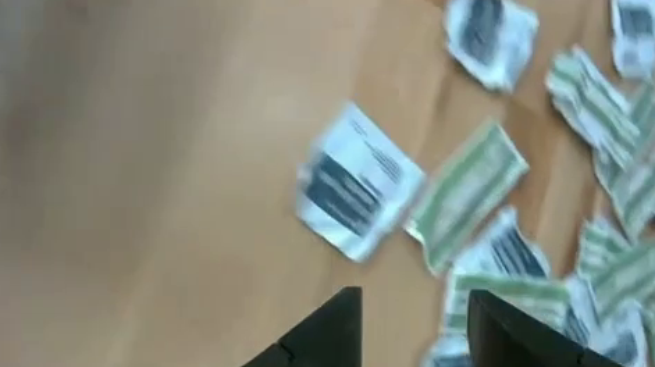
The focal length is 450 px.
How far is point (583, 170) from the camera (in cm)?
27.8
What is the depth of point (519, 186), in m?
0.252
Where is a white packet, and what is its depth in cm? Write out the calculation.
Pixel: (359, 174)
Edges: (314, 231), (391, 141)
Size in the image = √((391 - 314)² + (231 - 141)²) = 118 px
Real size ≈ 5.6 cm
Distance from the camera = focal length × real size / size in the image = 450 × 5.6 / 118 = 21.4 cm
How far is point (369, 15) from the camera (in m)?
0.207
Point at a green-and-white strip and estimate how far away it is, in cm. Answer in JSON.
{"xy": [486, 166], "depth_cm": 24.1}
